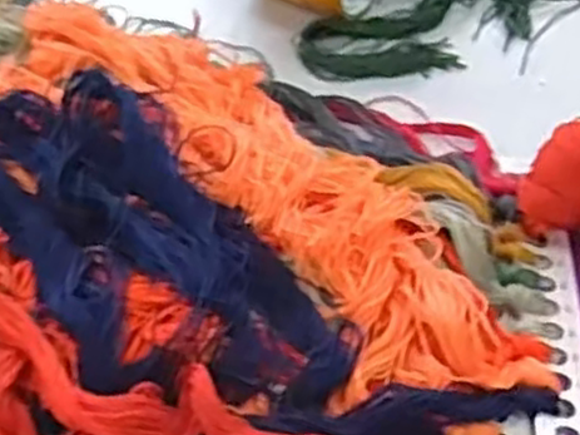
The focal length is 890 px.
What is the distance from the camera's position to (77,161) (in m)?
0.43

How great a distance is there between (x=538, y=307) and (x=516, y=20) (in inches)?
8.42

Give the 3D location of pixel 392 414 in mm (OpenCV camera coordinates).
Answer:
(44, 84, 374)

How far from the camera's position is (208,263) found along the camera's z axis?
1.340ft

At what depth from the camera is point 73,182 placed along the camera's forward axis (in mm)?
418

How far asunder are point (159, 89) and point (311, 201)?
4.31 inches

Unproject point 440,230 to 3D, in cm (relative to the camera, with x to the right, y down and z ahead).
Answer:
(7.1, 0.6, 42.3)

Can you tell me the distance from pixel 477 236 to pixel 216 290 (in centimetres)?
12.8

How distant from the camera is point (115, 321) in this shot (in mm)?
380

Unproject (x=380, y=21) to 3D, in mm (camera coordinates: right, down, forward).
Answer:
(56, -121, 562)

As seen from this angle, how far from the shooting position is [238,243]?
41.8cm

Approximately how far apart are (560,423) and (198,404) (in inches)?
6.40

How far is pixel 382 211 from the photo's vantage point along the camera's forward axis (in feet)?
1.40

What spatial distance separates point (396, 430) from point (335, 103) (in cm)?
21.2

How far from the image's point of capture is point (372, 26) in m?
0.56

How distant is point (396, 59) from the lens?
1.795 ft

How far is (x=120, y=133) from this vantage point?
0.45m
